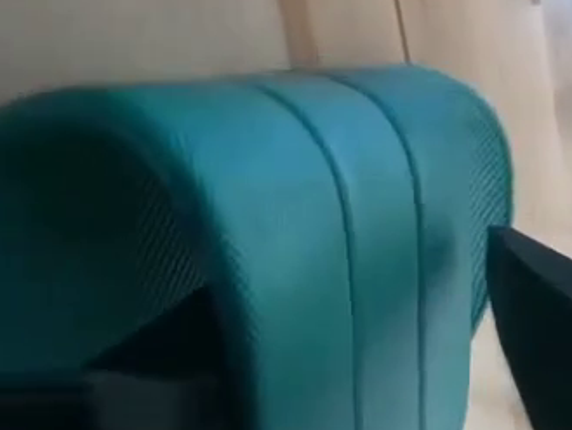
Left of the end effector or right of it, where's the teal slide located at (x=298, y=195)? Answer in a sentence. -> To line up with the teal slide located at (x=298, y=195), the gripper must shift left.
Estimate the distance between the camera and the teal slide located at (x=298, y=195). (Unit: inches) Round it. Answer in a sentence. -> The distance from the camera to the teal slide located at (x=298, y=195) is 3 inches.
